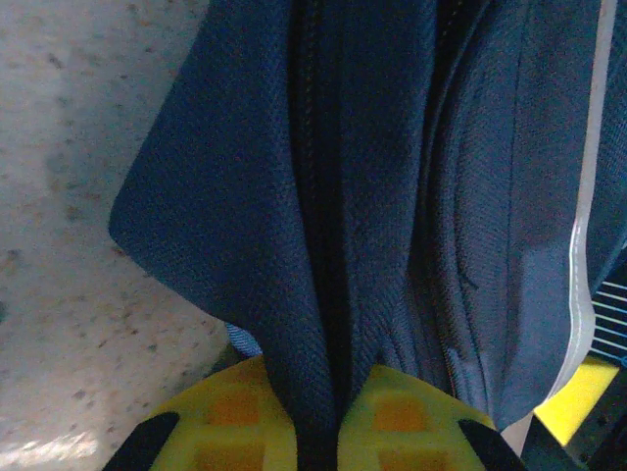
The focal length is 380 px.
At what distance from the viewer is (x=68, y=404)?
0.305 ft

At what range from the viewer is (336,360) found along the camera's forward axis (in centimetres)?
7.6

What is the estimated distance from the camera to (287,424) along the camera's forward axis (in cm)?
6.1

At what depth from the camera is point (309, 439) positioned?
0.07m

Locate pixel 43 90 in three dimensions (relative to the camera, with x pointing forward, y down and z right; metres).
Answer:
(0.076, -0.029, -0.054)

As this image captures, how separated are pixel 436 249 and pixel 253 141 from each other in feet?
0.19

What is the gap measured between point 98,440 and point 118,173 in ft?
0.23

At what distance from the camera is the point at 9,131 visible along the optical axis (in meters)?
0.07

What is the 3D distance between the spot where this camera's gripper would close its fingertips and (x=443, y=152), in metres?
0.06

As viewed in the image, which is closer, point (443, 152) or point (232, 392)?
point (232, 392)

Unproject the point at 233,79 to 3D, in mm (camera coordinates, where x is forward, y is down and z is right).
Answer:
(77, -31, -16)

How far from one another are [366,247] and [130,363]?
0.240 ft

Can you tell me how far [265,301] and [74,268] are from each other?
0.05 metres

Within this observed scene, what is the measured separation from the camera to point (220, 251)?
7.8cm

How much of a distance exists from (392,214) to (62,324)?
0.08m

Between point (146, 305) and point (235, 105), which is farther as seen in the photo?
point (146, 305)

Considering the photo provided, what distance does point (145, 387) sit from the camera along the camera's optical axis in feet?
0.35

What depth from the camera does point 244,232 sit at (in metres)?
0.08

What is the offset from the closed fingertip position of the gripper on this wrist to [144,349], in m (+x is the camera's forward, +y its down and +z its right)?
(0.011, -0.003, -0.048)

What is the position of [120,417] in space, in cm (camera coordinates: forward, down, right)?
(10.4, 5.0, -5.3)

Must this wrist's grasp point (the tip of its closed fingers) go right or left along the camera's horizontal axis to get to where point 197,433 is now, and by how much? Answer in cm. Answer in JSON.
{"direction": "left", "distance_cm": 1.9}

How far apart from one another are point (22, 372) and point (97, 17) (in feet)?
0.26

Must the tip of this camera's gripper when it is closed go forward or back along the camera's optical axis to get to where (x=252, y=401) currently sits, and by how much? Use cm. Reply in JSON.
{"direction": "back", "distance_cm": 2.3}

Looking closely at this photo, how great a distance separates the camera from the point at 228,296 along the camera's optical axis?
0.08m

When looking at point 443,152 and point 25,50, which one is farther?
point 443,152
